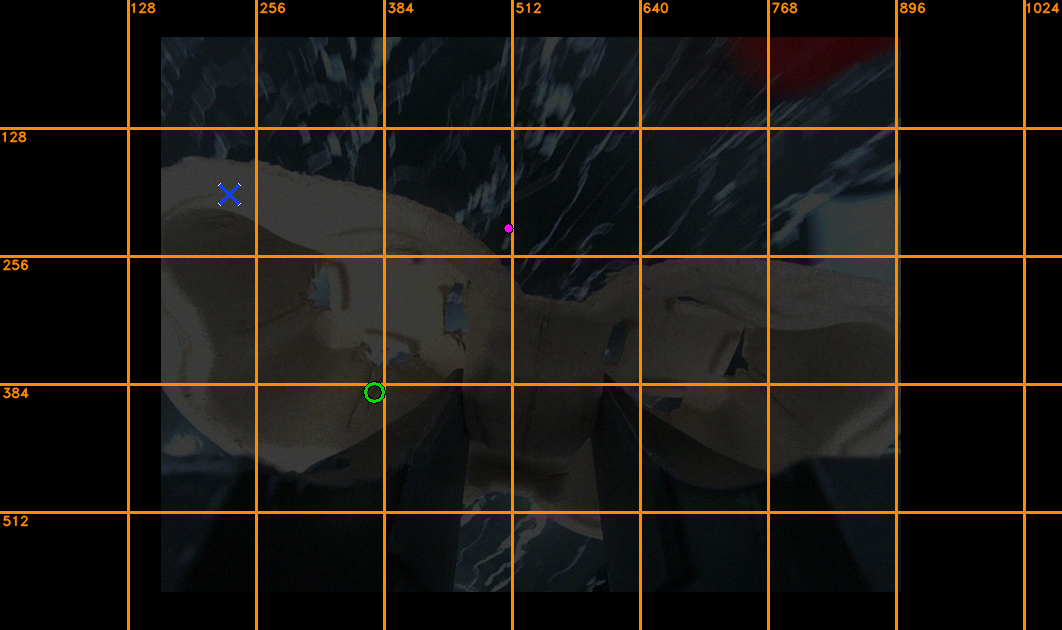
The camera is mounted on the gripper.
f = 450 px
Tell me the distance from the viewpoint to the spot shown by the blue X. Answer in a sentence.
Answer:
It's 0.099 m away.
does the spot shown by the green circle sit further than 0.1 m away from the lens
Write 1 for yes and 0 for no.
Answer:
1
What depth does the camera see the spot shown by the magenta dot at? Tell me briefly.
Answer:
0.321 m from the camera.
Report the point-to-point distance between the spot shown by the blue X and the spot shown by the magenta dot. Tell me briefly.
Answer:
Best guess: 0.231 m.
